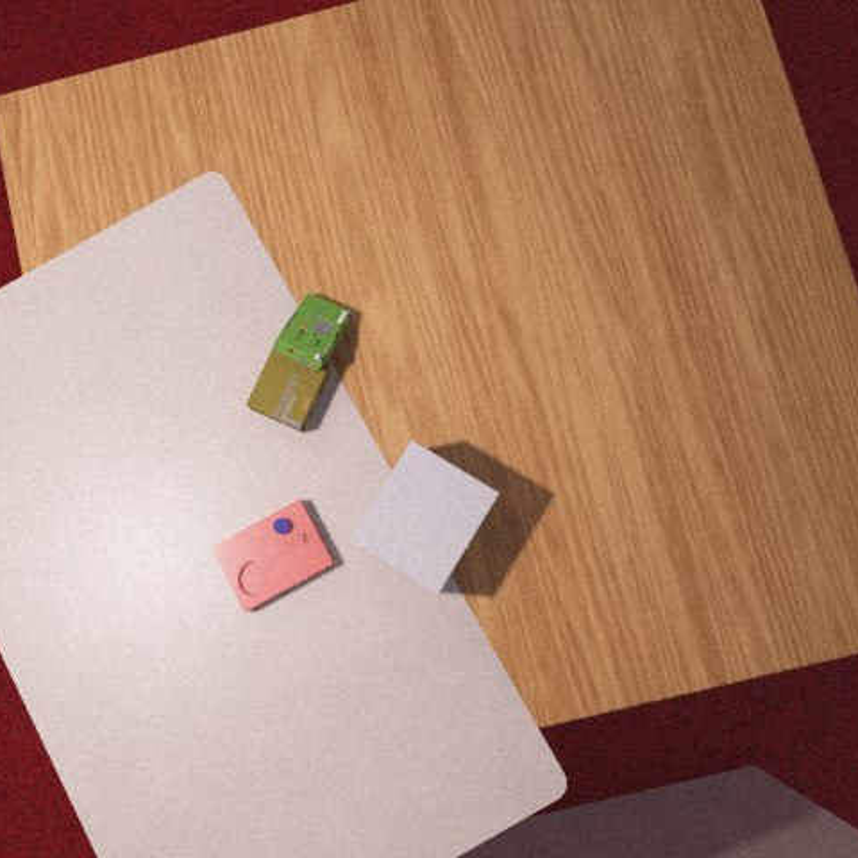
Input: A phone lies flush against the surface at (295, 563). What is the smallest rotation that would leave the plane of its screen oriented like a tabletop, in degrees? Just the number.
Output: 0
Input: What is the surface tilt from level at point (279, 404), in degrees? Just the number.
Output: 0
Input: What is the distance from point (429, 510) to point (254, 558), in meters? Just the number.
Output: 0.177
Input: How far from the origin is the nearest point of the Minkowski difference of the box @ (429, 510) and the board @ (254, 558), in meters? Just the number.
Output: 0.027
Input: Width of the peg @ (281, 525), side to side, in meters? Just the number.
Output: 0.015
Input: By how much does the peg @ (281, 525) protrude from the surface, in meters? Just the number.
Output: 0.006
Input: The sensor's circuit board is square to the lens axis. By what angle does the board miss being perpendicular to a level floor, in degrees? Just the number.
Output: 82
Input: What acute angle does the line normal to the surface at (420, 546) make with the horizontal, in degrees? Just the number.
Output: 90
